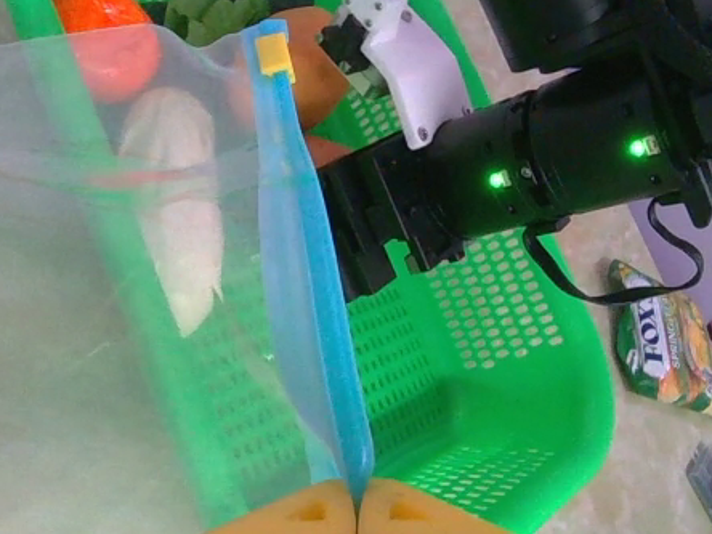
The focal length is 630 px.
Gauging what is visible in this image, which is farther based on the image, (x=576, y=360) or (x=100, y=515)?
(x=576, y=360)

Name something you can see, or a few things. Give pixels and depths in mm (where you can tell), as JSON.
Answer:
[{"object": "green basket", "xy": [510, 374], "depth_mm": 400}, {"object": "blue zipper", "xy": [310, 262]}, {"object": "zip-top bag", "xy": [29, 214], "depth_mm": 290}]

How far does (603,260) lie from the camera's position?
62.1 centimetres

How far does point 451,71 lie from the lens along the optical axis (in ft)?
0.991

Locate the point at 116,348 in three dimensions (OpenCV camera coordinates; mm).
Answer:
(-115, 39, 300)

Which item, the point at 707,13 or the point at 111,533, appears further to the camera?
the point at 111,533

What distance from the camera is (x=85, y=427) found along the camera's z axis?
28.0 centimetres

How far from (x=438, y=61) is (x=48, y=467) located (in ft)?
0.823

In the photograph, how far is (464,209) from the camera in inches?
10.93

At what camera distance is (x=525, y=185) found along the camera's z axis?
25.4 centimetres

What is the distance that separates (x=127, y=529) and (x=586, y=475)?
0.756 feet

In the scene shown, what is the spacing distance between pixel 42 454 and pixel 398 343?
0.219 m

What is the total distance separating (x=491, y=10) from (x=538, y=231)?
9.7 cm

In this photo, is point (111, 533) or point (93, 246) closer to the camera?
point (111, 533)

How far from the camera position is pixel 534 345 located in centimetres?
39.3

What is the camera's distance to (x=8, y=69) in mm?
295

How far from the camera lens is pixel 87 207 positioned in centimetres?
29.3

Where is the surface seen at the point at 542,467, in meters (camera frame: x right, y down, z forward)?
(0.099, 0.107, 0.333)
